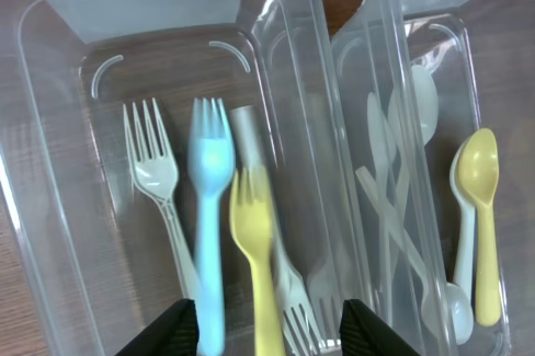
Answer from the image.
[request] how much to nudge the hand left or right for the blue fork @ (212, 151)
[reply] 3.8 centimetres left
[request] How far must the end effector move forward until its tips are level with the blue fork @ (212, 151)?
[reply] About 14.5 centimetres
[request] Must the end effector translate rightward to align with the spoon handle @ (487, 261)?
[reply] Yes
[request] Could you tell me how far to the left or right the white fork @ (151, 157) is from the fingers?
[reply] 7.8 centimetres left
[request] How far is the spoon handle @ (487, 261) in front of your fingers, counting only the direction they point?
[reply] About 15.8 centimetres
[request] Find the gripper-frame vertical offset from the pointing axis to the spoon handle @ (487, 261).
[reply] 10.3 centimetres down
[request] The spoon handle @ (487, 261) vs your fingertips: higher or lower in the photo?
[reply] Higher
